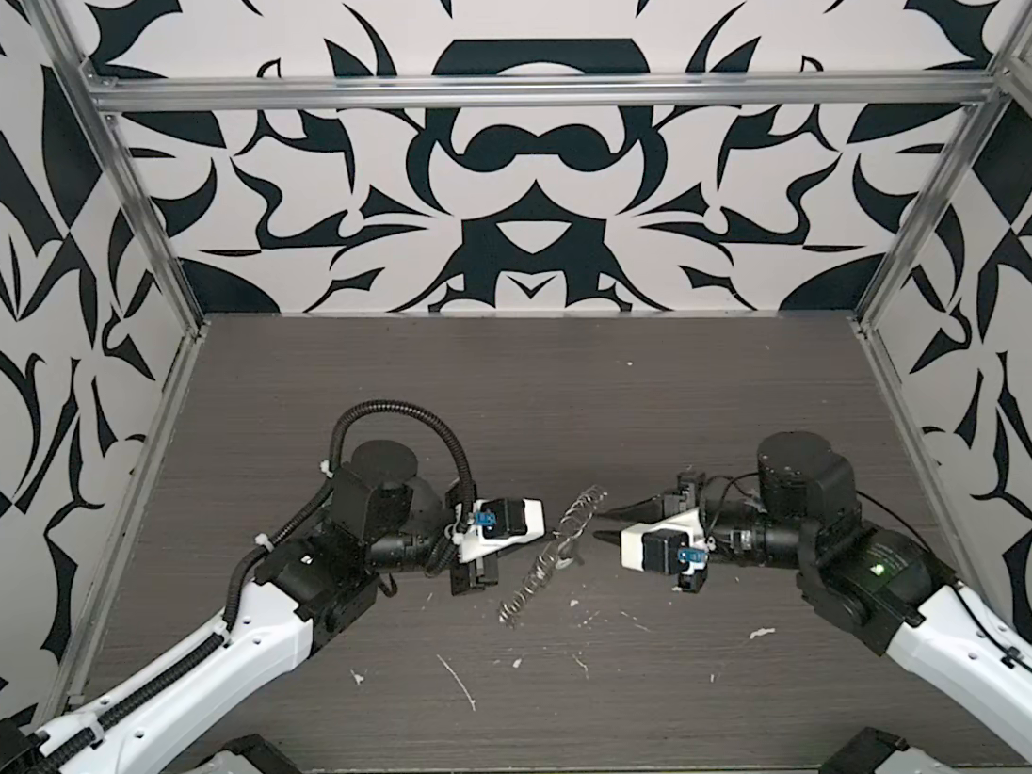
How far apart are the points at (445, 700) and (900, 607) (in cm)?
52.4
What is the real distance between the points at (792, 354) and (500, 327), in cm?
50.3
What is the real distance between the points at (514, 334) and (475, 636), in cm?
53.4
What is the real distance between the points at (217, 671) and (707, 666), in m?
0.60
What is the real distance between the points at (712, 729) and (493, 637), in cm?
27.4
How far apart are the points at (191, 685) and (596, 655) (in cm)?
52.7
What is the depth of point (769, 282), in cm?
123.5
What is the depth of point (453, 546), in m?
0.59
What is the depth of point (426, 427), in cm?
54.2
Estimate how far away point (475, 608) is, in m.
0.90
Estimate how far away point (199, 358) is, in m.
1.22
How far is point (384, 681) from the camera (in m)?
0.85
